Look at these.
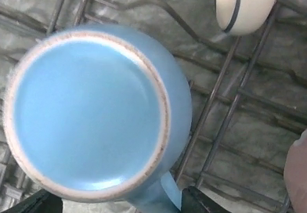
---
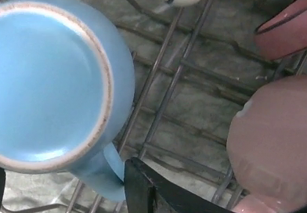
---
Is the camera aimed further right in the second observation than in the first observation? Yes.
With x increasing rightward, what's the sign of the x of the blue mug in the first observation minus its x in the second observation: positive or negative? Positive.
